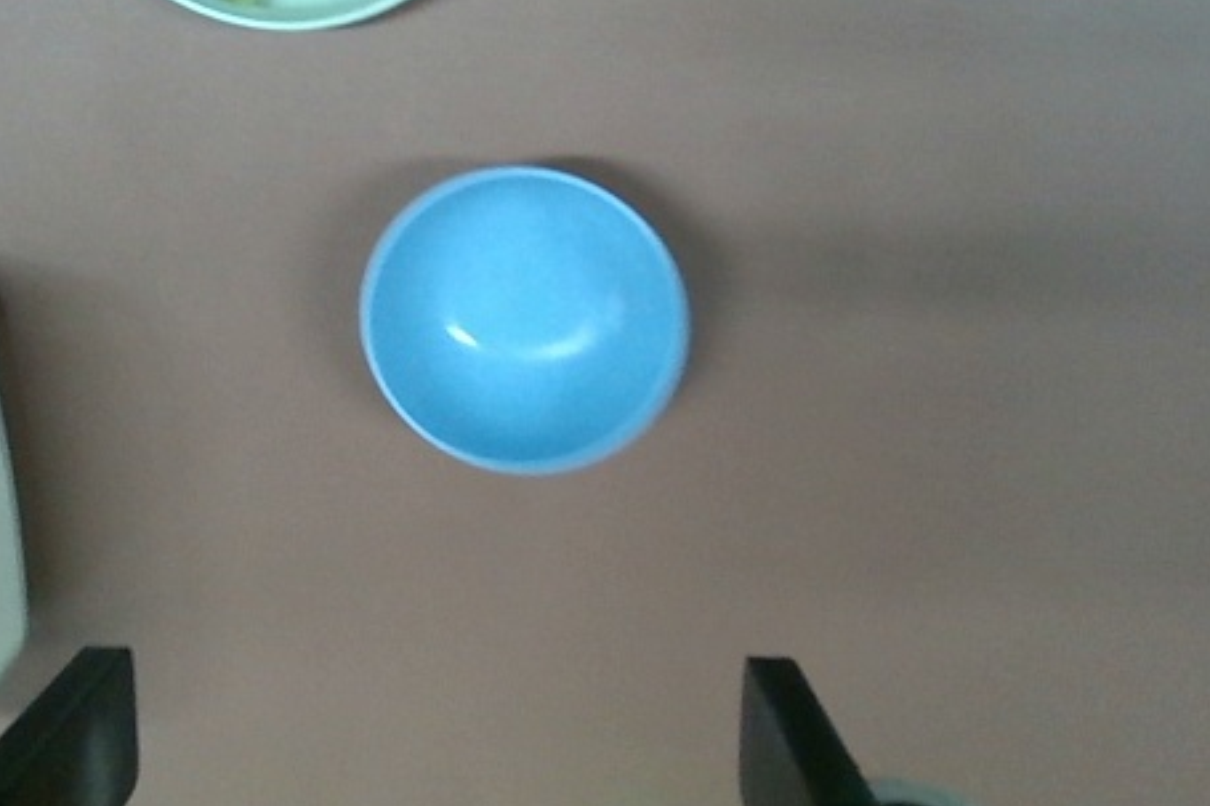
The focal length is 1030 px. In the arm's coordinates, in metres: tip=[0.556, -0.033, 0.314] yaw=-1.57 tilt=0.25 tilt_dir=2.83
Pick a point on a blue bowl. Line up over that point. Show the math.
Blue bowl: at (525, 299)
Spot straight below the gripper: (534, 240)
Offset right in the picture ≈ -0.005 m
Offset up in the picture ≈ -0.029 m
Picture right, in the arm's axes = (cos(yaw), sin(yaw)) = (cos(-1.57), sin(-1.57)) = (0.001, -1.000)
Picture up, in the arm's axes = (-sin(yaw), cos(yaw)) = (1.000, 0.001)
Move = offset right × picture right + offset up × picture up = -0.005 × (0.001, -1.000) + (-0.029) × (1.000, 0.001) = (-0.029, 0.005) m
Target = tip + move = (0.556, -0.033) + (-0.029, 0.005) = (0.527, -0.028) m
Length of the move = √((-0.029)² + 0.005²) = 0.029 m
Lined up already (within 0.02 m)? 0.029 ≥ 0.02, so no
